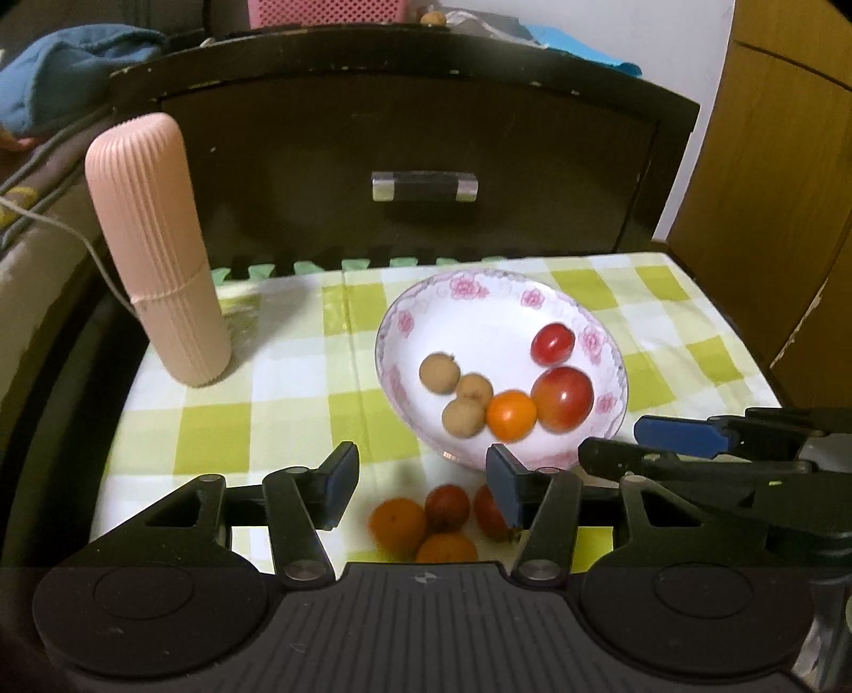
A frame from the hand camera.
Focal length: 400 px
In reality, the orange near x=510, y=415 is 3.2 centimetres wide.
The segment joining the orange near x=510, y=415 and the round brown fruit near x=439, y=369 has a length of 5.5 centimetres.
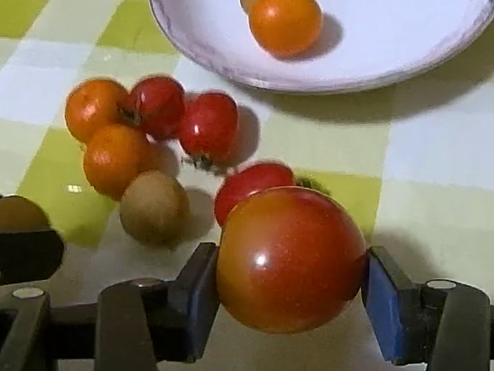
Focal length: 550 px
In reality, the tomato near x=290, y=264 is 3.6 centimetres wide.
